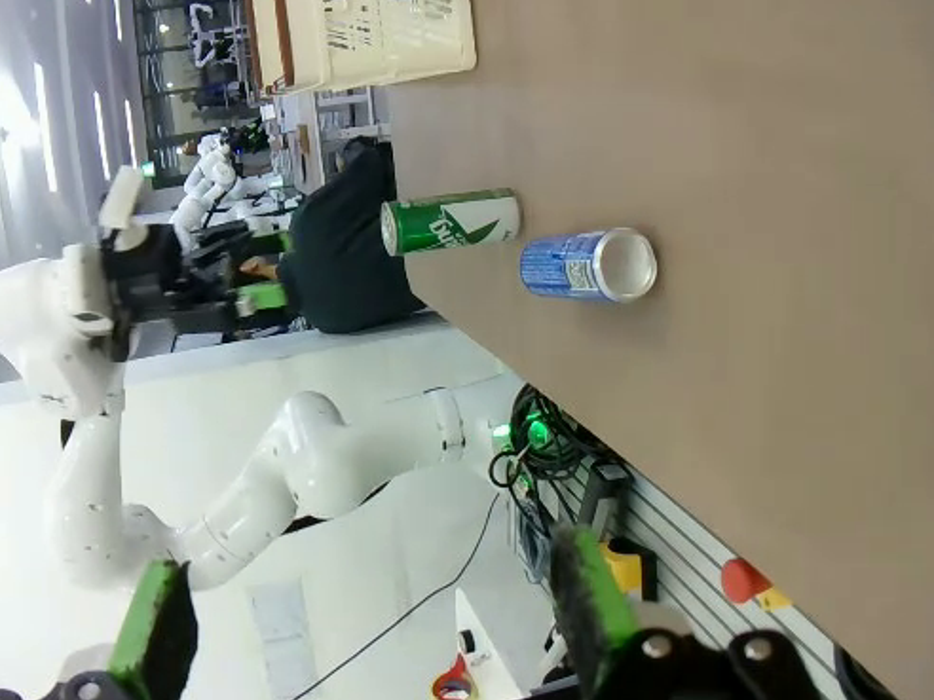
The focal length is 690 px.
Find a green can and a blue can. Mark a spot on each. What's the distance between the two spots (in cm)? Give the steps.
Green can: pixel (452, 224), depth ≈ 64.0 cm
Blue can: pixel (591, 264), depth ≈ 45.2 cm
Gap across the image ≈ 10.0 cm
Depth gap = 64.0 - 45.2 = 18.8 cm
Straight-line distance = √(gap across the image² + depth gap²) = √(10.0² + 18.8²) = 21.3 cm
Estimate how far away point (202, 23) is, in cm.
547.5
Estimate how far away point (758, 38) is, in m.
0.303
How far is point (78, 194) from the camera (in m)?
4.728
